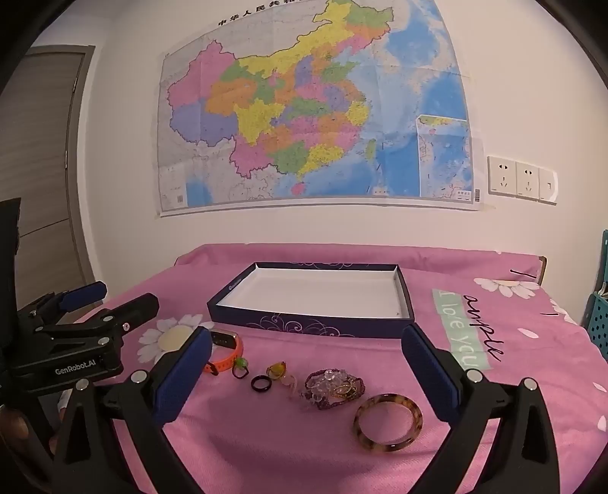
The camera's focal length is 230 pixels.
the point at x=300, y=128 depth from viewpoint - 47.6 centimetres.
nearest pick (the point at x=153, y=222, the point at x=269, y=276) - The point at x=269, y=276.
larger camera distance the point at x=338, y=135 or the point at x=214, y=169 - The point at x=214, y=169.
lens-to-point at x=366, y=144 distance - 45.2 centimetres.
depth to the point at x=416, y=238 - 49.1 centimetres.
